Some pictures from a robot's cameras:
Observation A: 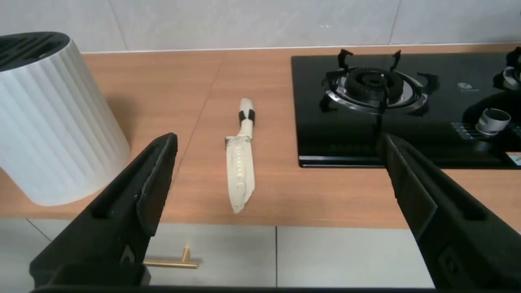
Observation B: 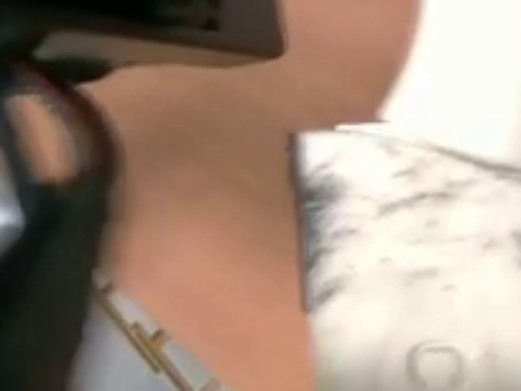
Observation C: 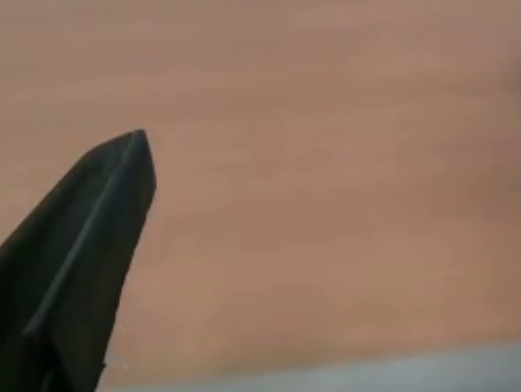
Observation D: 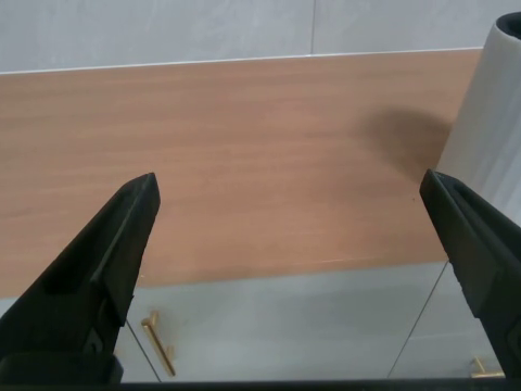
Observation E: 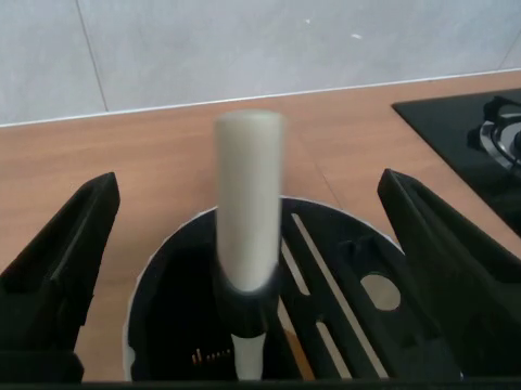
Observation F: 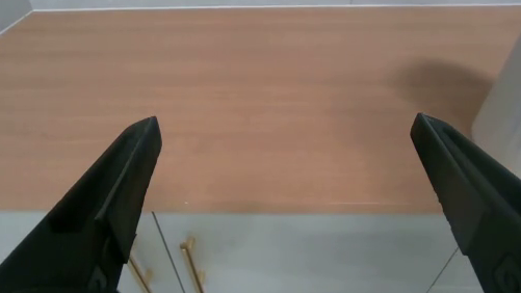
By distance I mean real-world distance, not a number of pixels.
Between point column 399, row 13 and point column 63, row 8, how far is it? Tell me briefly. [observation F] About 77.9 centimetres apart.
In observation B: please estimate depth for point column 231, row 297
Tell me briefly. 58.3 centimetres.
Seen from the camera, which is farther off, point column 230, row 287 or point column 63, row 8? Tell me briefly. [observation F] I think point column 63, row 8.
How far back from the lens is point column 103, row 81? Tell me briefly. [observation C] I'd estimate 61.6 centimetres.
